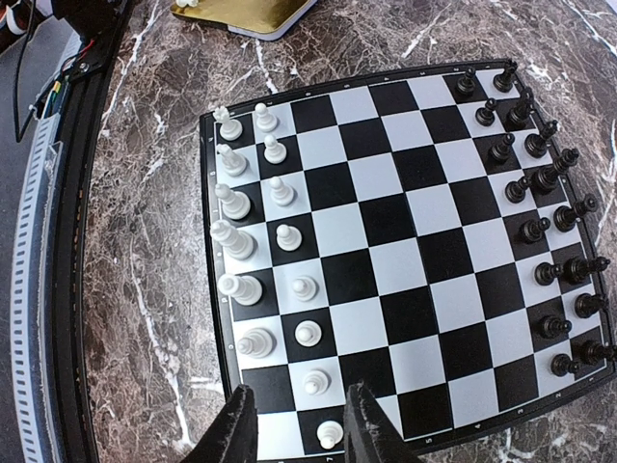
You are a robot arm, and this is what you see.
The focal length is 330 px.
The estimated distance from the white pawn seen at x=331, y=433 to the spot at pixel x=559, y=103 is 0.334 m.
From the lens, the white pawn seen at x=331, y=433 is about 0.175 m away.
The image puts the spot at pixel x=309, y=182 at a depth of 0.226 m.
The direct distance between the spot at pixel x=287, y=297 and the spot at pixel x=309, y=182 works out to 0.079 m.
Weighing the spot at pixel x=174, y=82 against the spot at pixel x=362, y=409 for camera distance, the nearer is the spot at pixel x=362, y=409.
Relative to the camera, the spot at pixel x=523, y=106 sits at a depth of 0.196 m.
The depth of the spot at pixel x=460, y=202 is 0.204 m.
